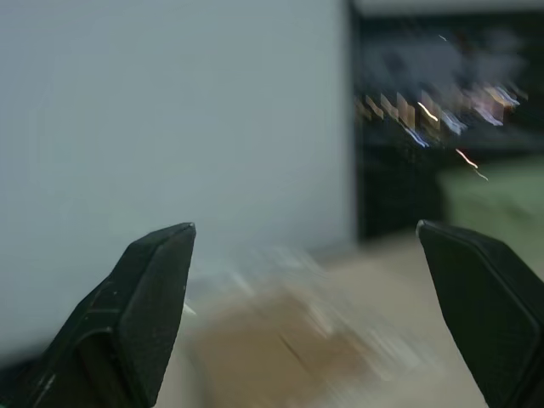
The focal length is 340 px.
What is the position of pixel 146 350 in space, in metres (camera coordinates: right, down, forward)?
(-0.025, 0.029, 0.067)

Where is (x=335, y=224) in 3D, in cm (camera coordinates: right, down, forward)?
(15.6, 4.8, 82.8)

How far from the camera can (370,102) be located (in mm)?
835

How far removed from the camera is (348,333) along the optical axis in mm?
378

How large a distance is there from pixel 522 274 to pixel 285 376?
0.314 metres

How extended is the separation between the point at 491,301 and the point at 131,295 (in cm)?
7.2

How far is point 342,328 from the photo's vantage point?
15.21 inches

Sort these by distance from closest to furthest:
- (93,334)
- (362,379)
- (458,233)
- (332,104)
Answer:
1. (93,334)
2. (458,233)
3. (362,379)
4. (332,104)

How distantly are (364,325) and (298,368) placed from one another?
0.101 meters

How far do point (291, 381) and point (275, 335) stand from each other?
0.211 ft

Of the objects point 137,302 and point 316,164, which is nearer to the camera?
point 137,302

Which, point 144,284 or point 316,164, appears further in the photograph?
point 316,164

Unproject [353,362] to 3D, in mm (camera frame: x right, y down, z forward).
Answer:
(86, 167, 354)

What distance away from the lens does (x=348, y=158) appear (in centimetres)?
81.0

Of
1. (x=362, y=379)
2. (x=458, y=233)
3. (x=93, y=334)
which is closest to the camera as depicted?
(x=93, y=334)

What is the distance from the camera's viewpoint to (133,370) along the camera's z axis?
0.202ft

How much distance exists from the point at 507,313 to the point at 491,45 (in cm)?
107.6

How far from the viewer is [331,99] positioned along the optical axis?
76.4cm

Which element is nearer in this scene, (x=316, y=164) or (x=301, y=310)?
(x=301, y=310)

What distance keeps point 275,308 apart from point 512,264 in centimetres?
38.3

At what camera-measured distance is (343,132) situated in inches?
31.33

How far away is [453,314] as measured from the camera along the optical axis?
8.4cm

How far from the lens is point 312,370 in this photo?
33.9 cm
